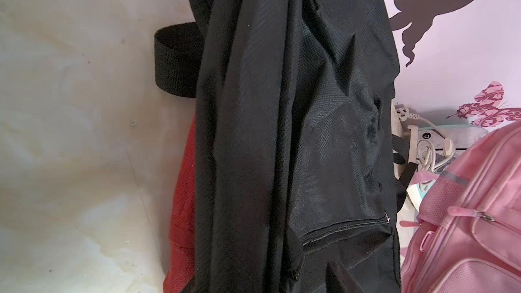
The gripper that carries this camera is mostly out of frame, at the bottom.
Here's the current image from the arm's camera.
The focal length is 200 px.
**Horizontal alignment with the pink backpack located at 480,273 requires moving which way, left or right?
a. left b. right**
b

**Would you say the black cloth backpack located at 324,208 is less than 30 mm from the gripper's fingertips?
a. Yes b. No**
b

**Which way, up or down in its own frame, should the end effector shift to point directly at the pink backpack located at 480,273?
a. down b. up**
a

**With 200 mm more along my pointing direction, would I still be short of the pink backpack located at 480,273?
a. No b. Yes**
a

